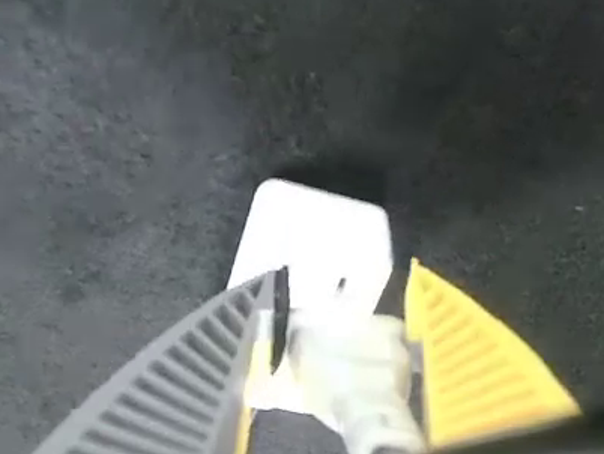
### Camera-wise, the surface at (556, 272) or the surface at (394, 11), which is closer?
the surface at (394, 11)

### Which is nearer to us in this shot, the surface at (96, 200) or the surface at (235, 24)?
the surface at (235, 24)

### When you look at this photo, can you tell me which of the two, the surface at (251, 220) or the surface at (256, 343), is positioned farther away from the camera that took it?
the surface at (251, 220)

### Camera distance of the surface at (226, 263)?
about 0.160 m

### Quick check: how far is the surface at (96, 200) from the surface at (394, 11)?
about 0.076 m

